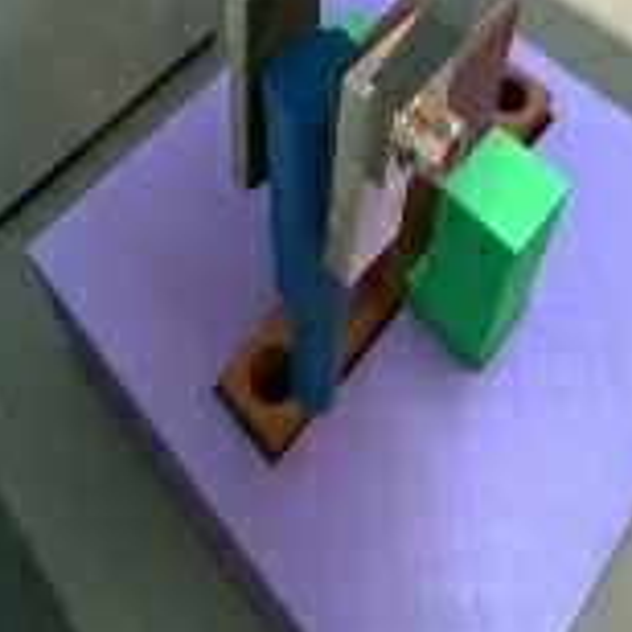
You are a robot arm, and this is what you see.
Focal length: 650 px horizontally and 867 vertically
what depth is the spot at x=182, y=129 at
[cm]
about 30 centimeters
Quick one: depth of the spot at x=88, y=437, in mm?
about 292 millimeters
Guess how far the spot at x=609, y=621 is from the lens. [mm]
about 262 millimeters
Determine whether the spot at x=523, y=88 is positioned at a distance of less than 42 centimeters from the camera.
yes
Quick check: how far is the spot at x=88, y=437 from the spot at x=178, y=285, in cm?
about 8 centimeters
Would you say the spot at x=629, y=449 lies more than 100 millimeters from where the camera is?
yes
